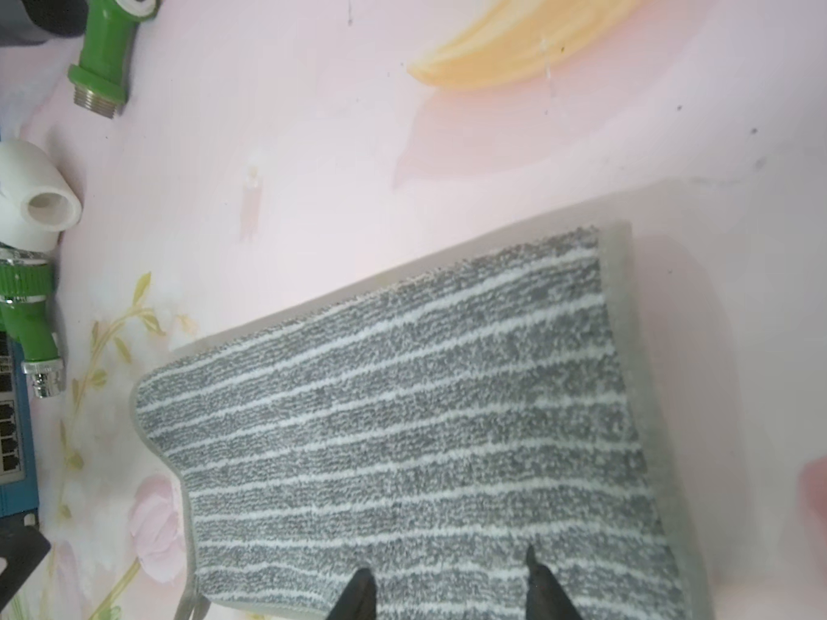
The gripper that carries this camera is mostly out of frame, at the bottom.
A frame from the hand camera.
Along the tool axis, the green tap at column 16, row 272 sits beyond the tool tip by 24.9 cm.
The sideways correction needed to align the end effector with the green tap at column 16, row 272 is 34.0 cm to the left.
